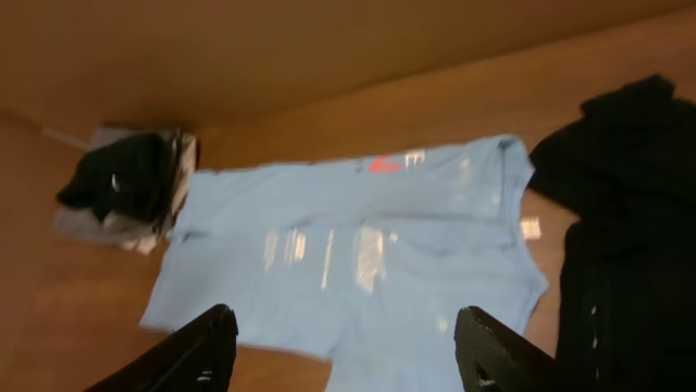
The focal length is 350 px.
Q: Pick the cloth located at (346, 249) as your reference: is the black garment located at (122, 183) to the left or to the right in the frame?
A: Left
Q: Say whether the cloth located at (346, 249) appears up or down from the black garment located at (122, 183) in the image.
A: Down
